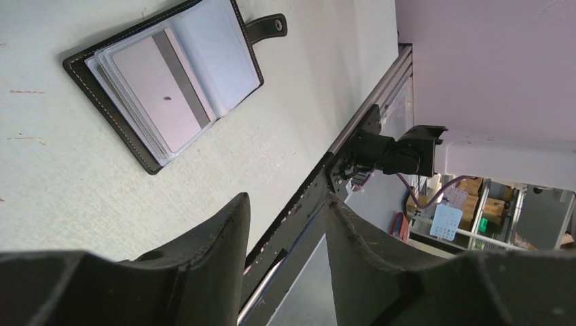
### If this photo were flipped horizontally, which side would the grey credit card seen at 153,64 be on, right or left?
right

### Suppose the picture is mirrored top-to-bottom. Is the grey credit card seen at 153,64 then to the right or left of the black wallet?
left

